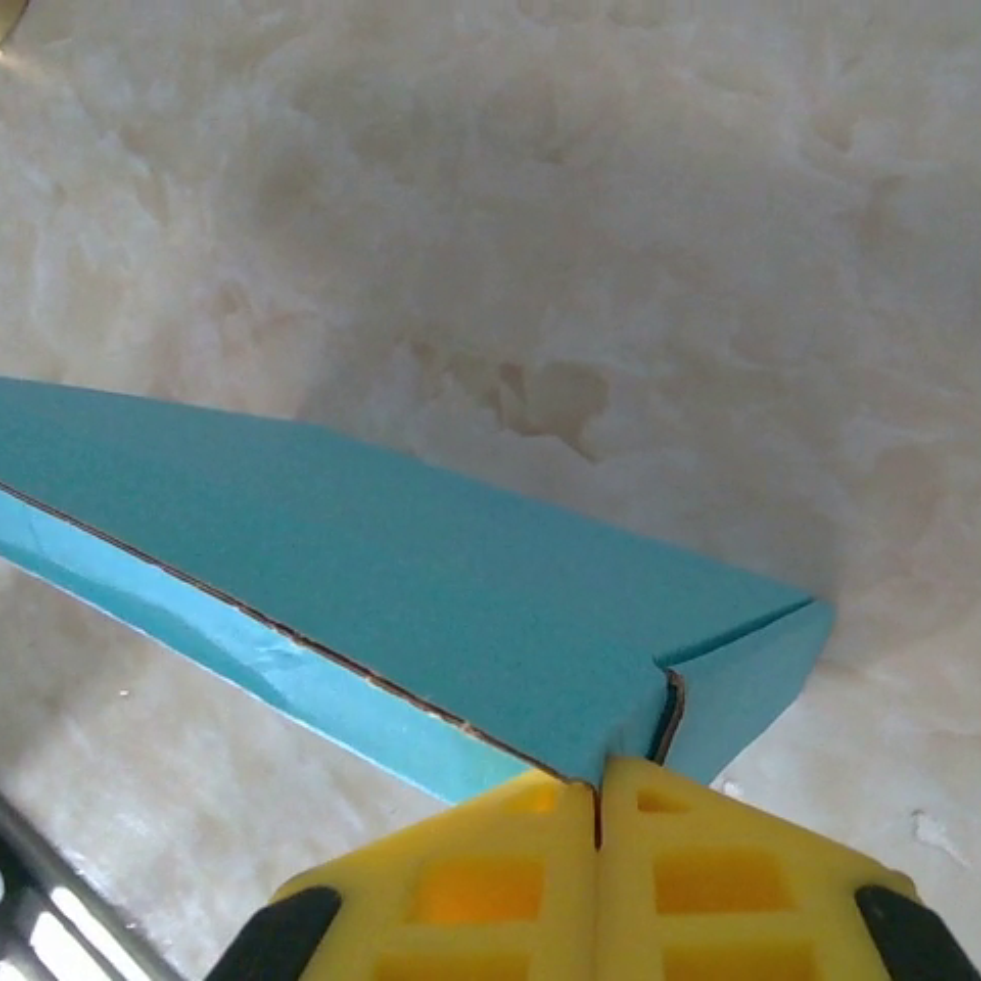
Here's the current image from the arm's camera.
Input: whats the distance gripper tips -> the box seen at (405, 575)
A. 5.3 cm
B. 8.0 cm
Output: A
